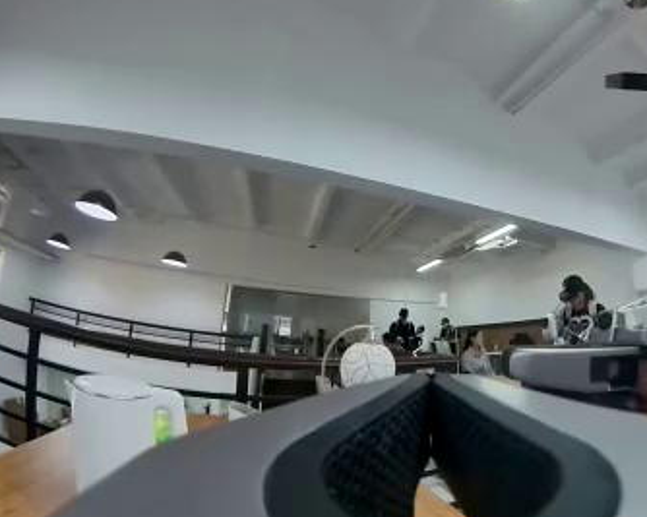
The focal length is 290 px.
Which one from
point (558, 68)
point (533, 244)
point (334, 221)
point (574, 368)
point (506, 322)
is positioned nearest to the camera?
point (574, 368)

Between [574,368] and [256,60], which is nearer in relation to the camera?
[574,368]

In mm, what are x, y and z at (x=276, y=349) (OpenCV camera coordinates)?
(-1143, 2093, 6947)

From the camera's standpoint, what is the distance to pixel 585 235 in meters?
2.256

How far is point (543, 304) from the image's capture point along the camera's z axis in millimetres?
4252

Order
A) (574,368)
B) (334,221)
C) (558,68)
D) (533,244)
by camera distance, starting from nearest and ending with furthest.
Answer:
(574,368)
(558,68)
(533,244)
(334,221)

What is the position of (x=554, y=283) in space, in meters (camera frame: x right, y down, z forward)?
(3.988, 0.528, 4.068)

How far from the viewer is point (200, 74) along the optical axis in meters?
1.958

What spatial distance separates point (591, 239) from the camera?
2.306 meters

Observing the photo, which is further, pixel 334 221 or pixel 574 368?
pixel 334 221

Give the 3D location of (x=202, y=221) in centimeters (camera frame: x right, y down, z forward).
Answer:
(-284.5, -81.8, 700.8)

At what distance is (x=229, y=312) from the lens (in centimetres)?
689.3

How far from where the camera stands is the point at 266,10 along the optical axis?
218.3 centimetres

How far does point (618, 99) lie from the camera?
1773 millimetres

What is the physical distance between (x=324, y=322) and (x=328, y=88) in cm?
561.1

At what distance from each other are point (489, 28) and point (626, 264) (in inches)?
152.14

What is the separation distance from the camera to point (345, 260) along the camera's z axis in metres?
7.250

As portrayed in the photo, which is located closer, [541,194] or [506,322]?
[541,194]

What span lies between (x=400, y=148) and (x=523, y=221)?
1328 mm

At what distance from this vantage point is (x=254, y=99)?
6.497 feet

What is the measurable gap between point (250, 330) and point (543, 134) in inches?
265.39

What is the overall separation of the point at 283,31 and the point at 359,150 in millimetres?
1309

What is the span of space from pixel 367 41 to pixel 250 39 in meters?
1.020
